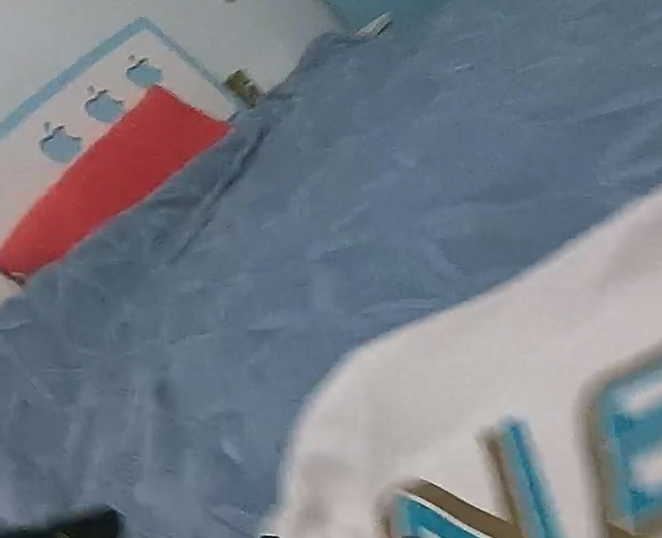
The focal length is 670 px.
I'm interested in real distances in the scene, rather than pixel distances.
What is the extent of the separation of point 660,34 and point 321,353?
432mm

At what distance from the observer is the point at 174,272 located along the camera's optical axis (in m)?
1.075

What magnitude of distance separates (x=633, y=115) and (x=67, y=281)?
1010 mm

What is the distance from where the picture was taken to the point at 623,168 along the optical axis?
42.0cm

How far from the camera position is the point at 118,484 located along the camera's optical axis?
56.4 cm

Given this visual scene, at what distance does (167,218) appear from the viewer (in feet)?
4.239

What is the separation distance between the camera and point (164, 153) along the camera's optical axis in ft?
5.498

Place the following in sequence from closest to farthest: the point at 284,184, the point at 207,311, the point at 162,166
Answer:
the point at 207,311 < the point at 284,184 < the point at 162,166

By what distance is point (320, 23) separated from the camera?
7.900 ft

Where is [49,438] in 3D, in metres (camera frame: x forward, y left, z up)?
(0.812, 0.376, -0.212)

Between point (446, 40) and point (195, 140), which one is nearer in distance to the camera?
point (446, 40)

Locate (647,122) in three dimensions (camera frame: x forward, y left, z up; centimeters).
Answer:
(44.6, -22.8, 11.7)

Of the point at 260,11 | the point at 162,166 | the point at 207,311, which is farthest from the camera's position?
the point at 260,11

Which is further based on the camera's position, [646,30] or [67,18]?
[67,18]

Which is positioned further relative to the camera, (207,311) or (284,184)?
(284,184)

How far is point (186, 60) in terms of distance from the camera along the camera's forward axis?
1.967 m

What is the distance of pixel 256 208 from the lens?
3.333 ft

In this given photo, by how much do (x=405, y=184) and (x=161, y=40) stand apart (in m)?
1.515

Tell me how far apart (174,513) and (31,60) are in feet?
5.217

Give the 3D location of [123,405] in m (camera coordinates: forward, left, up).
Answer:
(0.727, 0.238, -0.150)

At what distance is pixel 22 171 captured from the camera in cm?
156.3

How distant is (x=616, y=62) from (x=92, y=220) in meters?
1.268

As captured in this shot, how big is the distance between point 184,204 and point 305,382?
90.3 cm
